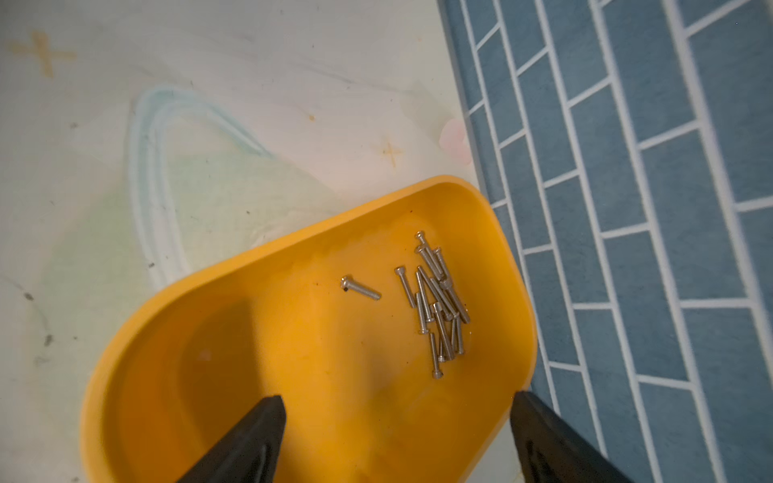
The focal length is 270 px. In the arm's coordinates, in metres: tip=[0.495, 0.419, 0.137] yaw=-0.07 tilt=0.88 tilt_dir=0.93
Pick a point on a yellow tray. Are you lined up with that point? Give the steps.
Yellow tray: at (256, 329)
Spot straight below the gripper: (300, 363)
Gap right in the image ≈ -0.031 m
Gap up in the image ≈ 0.022 m
Image right, in the arm's axes = (cos(yaw), sin(yaw)) = (cos(-0.07), sin(-0.07)) = (0.998, -0.070)
Image up, in the arm's axes = (-sin(yaw), cos(yaw)) = (0.070, 0.998)
Move = gap right · image right + gap up · image up = -0.031 · (0.998, -0.070) + 0.022 · (0.070, 0.998) = (-0.029, 0.024) m
Target = tip + move = (0.495, 0.419) + (-0.029, 0.024) = (0.466, 0.443) m
Length of the move = √((-0.029)² + 0.024²) = 0.038 m
Lined up (within 0.02 m)? 0.038 ≥ 0.02, so no
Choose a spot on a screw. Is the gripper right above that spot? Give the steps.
Screw: at (347, 282)
Spot straight below the gripper: (300, 363)
Gap right in the image ≈ 0.032 m
Gap up in the image ≈ 0.054 m
Image right, in the arm's axes = (cos(yaw), sin(yaw)) = (cos(-0.07), sin(-0.07)) = (0.998, -0.070)
Image up, in the arm's axes = (-sin(yaw), cos(yaw)) = (0.070, 0.998)
Move = gap right · image right + gap up · image up = 0.032 · (0.998, -0.070) + 0.054 · (0.070, 0.998) = (0.036, 0.052) m
Target = tip + move = (0.495, 0.419) + (0.036, 0.052) = (0.531, 0.471) m
Length of the move = √(0.036² + 0.052²) = 0.063 m
Lined up (within 0.02 m)? 0.063 ≥ 0.02, so no
